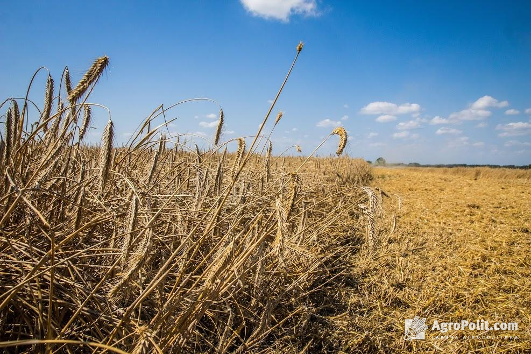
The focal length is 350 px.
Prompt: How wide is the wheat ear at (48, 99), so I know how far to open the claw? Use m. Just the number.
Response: 0.015

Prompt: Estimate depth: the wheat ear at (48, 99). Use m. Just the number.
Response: 0.652

